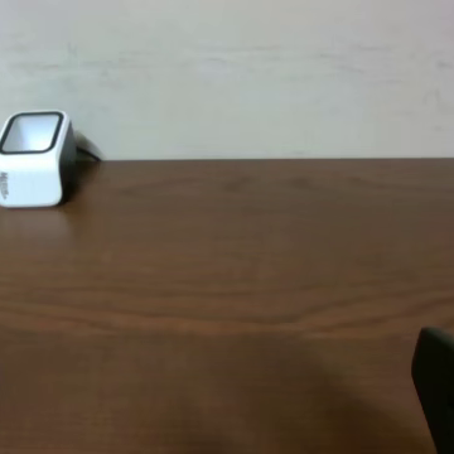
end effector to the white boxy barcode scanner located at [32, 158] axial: 15.4 in
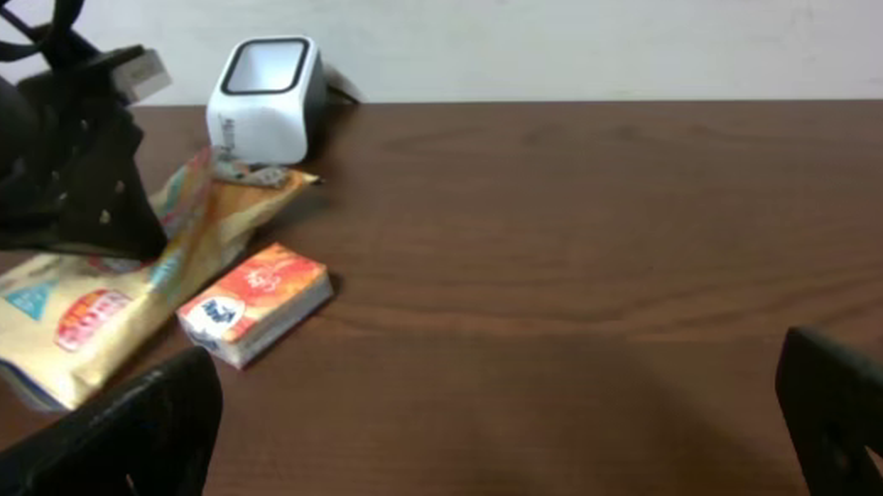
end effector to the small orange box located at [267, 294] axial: 7.4 in
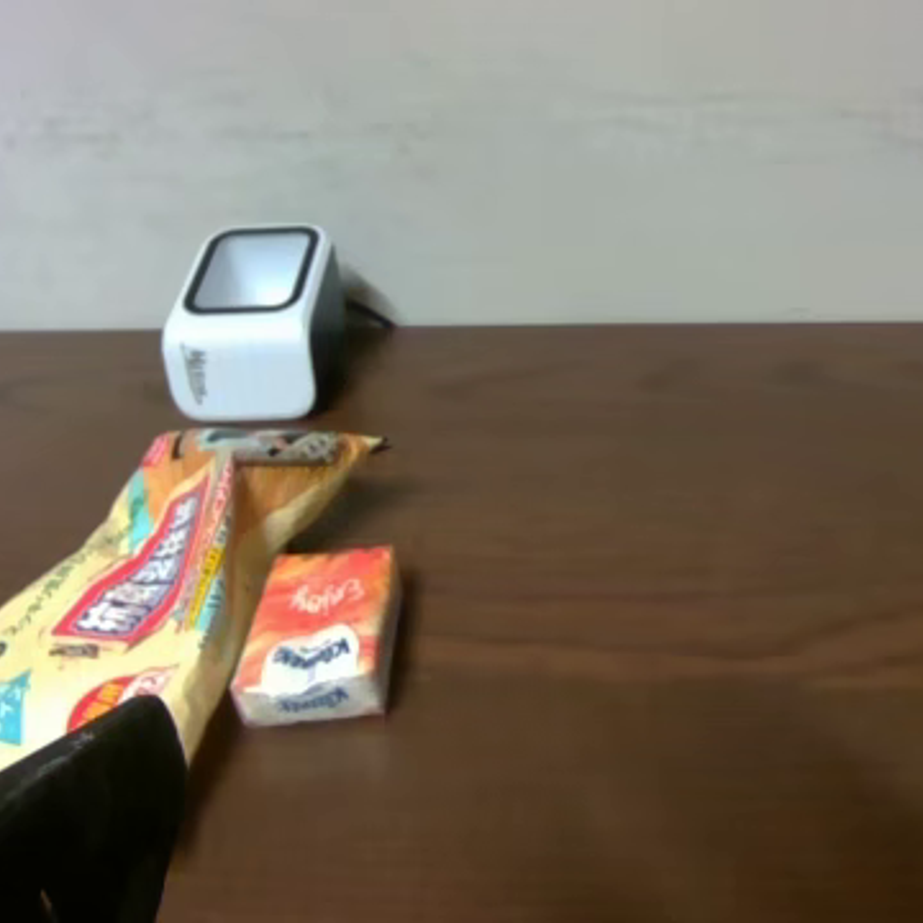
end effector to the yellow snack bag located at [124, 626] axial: 6.9 in
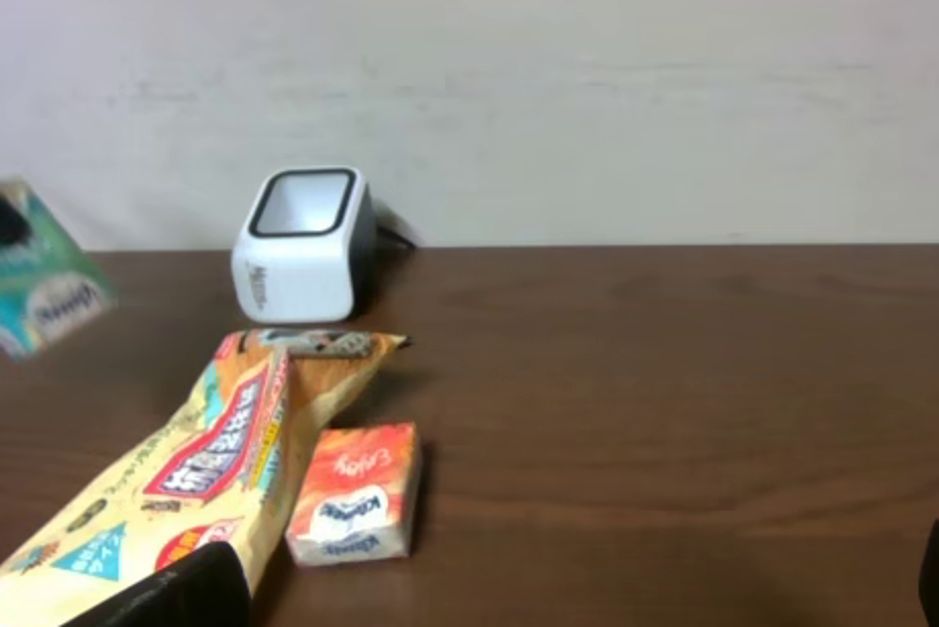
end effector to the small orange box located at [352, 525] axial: 6.2 in
